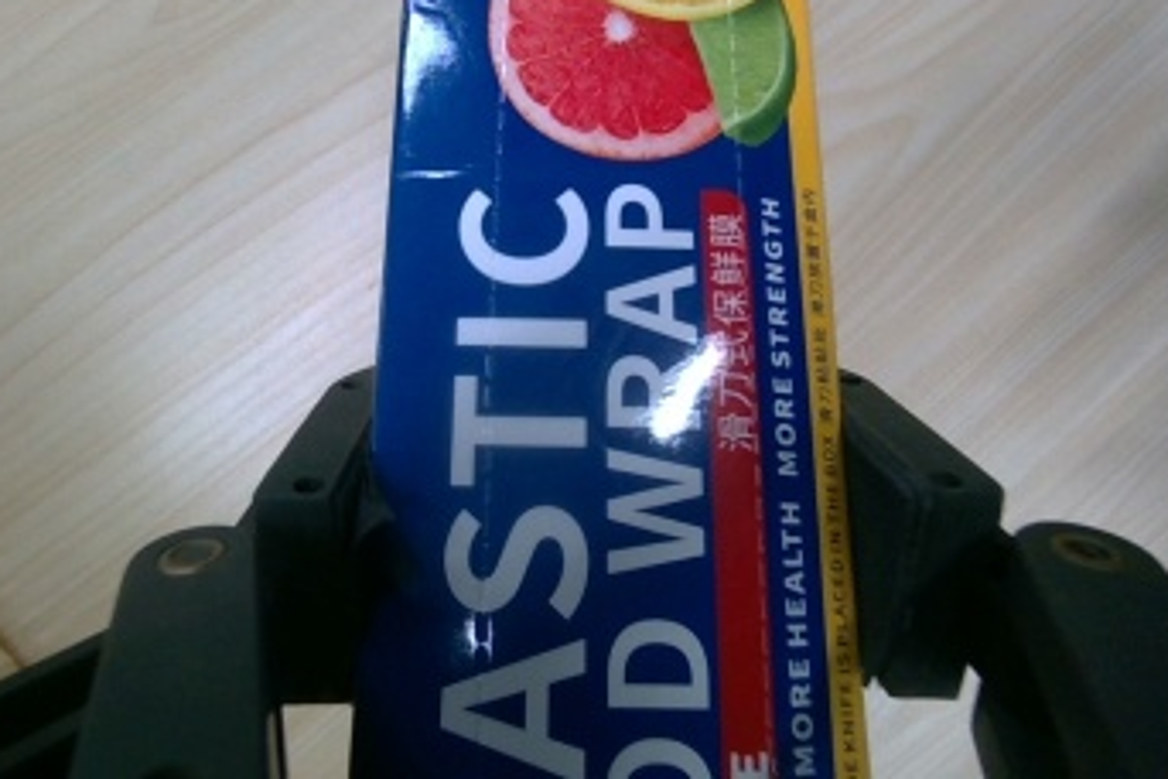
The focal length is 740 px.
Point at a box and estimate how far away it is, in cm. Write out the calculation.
Position in the image: (616, 630)
Opposite edges: (380, 369), (835, 369)
Span in the image = 835 - 380 = 455 px
True span ≈ 5.4 cm
Depth = focal length × true span / span in the image = 740 × 5.4 / 455 = 8.8 cm
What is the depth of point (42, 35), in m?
0.23
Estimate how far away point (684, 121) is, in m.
0.10
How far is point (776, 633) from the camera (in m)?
0.08
